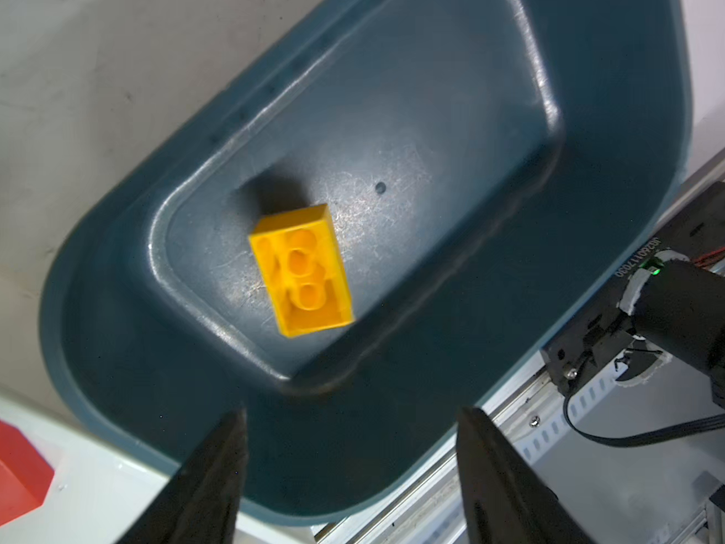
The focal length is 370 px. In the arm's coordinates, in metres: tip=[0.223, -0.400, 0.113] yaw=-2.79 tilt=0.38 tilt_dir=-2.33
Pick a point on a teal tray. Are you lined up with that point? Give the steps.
Teal tray: at (636, 64)
Going straight down, the gripper lands at: (294, 295)
Gap right in the image ≈ 0.154 m
Gap up in the image ≈ 0.088 m
Image right, in the arm's axes = (cos(yaw), sin(yaw)) = (cos(-2.79), sin(-2.79)) = (-0.939, -0.344)
Image up, in the arm's axes = (-sin(yaw), cos(yaw)) = (0.344, -0.939)
Move = gap right × image right + gap up × image up = 0.154 × (-0.939, -0.344) + 0.088 × (0.344, -0.939) = (-0.114, -0.136) m
Target = tip + move = (0.223, -0.400) + (-0.114, -0.136) = (0.109, -0.536) m
Distance to move = √((-0.114)² + (-0.136)²) = 0.177 m
Lined up (within 0.02 m)? 0.177 ≥ 0.02, so no
